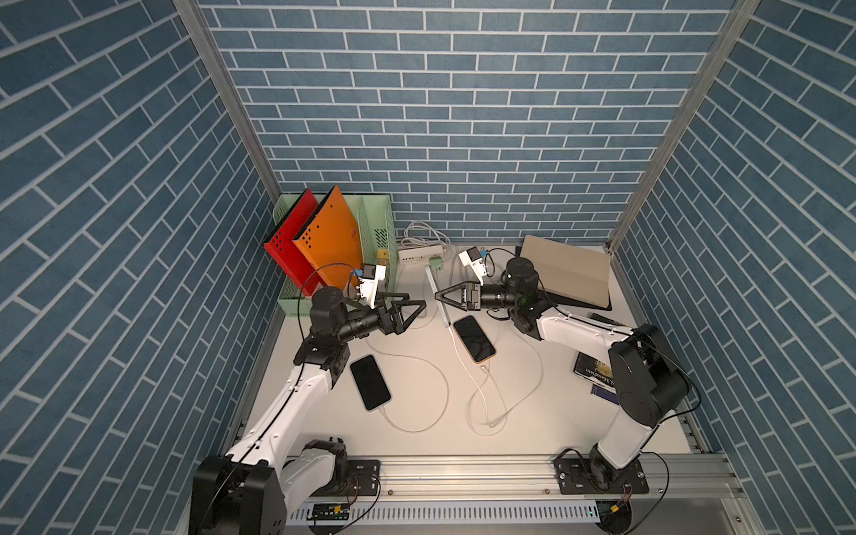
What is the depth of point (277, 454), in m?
0.433
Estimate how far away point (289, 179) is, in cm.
105.9
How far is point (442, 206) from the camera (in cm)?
114.1
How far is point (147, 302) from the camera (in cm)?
61.7
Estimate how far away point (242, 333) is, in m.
0.916
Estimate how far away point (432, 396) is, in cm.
85.2
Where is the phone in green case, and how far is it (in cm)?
(370, 384), 87.1 cm
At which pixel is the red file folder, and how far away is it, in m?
(281, 246), 0.843 m
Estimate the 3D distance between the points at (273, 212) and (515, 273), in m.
0.712
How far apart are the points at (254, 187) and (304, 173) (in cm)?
14.9
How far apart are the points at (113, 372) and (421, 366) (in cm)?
63.0
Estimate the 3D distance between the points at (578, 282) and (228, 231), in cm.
106.9
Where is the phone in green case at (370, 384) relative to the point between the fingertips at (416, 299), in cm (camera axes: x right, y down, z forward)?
-13.3, 23.7, 13.4
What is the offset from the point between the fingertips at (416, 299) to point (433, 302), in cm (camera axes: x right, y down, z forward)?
3.8, 0.7, -0.2
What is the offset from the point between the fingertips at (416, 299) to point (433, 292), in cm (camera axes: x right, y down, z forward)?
3.7, -1.6, -0.1
